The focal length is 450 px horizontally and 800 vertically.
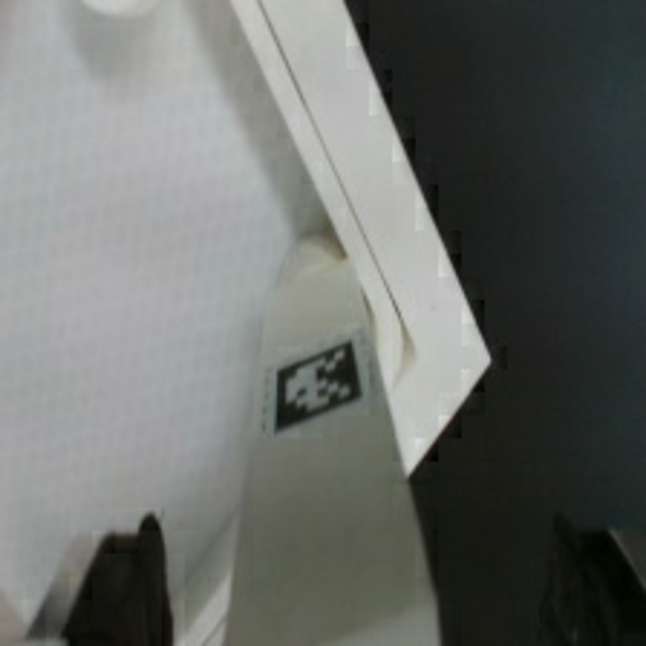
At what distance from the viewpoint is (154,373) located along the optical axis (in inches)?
7.44

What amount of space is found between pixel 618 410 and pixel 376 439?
0.577 ft

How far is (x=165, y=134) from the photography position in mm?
172

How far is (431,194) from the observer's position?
185 mm

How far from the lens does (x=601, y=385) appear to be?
0.207m

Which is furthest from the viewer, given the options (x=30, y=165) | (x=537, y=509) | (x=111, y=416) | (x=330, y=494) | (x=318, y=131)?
(x=537, y=509)

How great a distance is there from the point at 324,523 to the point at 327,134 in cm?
9.3

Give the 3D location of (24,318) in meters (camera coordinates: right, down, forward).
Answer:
(-0.120, 0.000, 0.181)

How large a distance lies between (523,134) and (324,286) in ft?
0.307

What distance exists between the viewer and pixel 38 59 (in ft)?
0.540

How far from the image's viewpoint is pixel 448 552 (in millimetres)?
217

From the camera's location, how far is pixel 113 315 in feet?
0.602

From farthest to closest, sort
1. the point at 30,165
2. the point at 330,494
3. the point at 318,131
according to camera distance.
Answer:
the point at 30,165 → the point at 318,131 → the point at 330,494

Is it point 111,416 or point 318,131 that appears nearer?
point 318,131

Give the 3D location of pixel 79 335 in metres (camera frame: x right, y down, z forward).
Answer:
(-0.100, 0.004, 0.184)

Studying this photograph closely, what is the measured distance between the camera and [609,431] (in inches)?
8.32

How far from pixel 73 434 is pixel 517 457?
0.195 metres

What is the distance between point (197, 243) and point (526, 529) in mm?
167

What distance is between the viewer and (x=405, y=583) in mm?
62

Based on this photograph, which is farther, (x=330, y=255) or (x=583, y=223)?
(x=583, y=223)

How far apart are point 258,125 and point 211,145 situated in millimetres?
18

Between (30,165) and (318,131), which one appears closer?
(318,131)

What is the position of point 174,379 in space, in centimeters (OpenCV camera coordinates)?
(-6.4, 1.4, 19.0)
